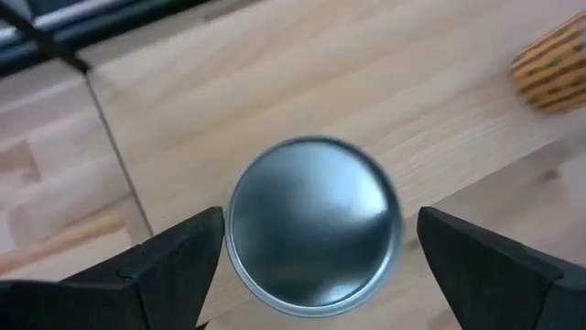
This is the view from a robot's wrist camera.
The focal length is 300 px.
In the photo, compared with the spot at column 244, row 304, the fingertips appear higher.
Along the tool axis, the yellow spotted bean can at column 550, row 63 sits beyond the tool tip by 0.120 metres.
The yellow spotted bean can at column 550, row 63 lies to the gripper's right.
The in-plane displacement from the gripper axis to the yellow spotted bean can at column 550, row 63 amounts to 0.166 metres to the right and 0.054 metres up.
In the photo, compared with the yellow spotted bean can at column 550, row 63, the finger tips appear lower.
